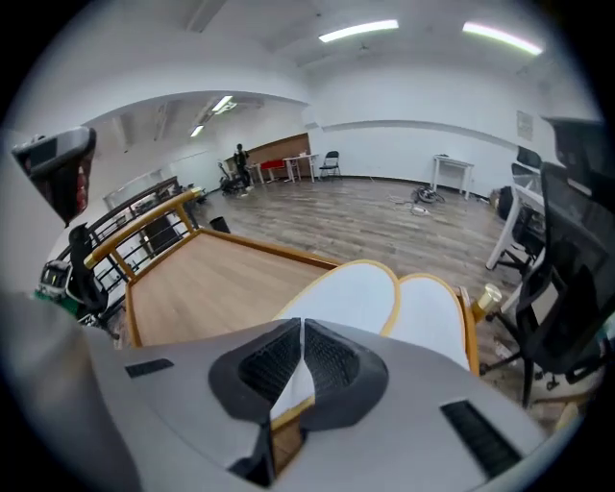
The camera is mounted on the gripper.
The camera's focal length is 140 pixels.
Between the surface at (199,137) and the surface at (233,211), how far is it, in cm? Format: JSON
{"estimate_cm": 498.7}
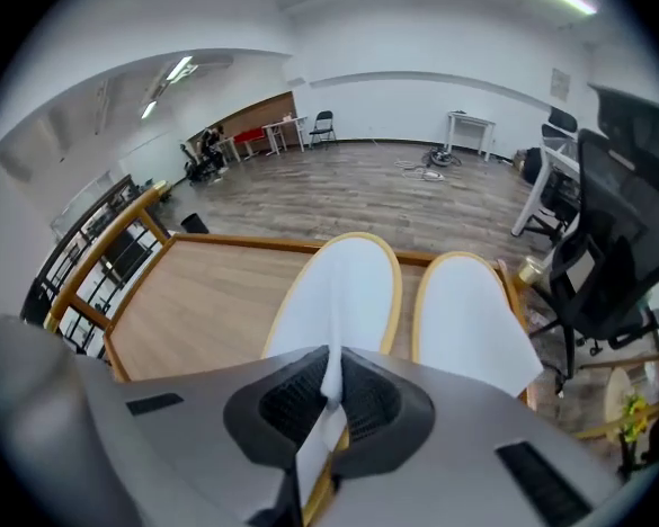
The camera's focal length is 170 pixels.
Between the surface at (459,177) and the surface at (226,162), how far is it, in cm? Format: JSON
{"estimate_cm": 622.1}
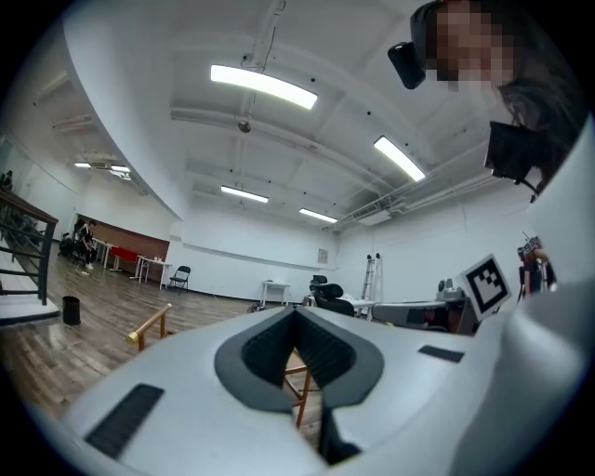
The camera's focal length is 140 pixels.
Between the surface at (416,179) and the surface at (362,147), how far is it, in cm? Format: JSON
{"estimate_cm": 124.9}
